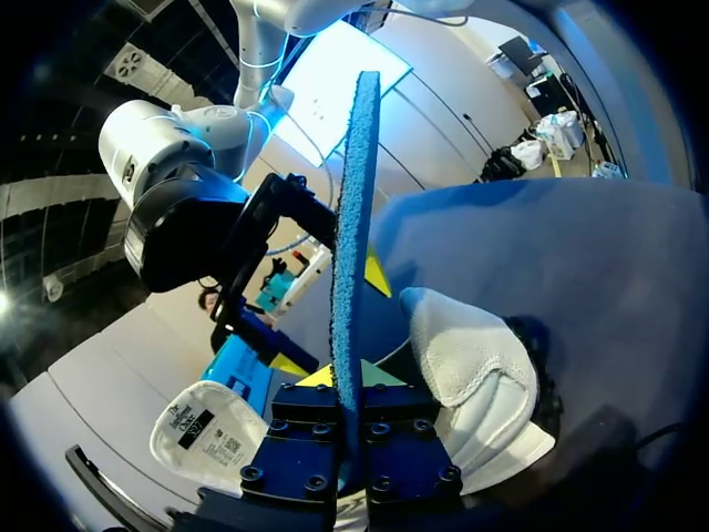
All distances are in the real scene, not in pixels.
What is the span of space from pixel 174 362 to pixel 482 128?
12.456ft

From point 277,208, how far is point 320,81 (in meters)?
1.625

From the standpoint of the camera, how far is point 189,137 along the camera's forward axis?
141 millimetres

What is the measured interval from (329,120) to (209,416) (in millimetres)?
1715

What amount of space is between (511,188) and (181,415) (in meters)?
0.453

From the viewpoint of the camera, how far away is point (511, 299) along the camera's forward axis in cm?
17.9

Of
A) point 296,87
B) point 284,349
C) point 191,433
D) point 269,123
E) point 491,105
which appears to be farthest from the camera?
point 491,105

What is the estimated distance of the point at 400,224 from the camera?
59.3cm

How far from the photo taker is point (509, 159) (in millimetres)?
1572

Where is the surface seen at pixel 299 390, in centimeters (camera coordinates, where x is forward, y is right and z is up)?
(7.3, -1.9, -4.2)

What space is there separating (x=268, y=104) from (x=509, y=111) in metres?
2.566

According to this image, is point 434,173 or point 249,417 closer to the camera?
point 249,417

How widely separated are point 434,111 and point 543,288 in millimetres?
2258

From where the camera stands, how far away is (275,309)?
1856 mm

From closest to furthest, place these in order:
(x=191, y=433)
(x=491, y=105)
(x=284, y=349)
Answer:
(x=191, y=433), (x=284, y=349), (x=491, y=105)

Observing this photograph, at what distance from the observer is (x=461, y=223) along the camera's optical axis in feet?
1.131

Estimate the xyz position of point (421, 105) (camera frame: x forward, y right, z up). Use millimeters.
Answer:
(1701, 638, 1528)

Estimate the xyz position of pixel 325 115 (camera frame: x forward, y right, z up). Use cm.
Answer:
(136.3, -19.0, 108.1)

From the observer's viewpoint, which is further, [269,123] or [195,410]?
[269,123]

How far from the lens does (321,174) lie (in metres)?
1.941

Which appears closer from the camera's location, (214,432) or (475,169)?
(214,432)

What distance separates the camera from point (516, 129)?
1.699 meters

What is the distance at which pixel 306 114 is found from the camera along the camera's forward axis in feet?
4.537
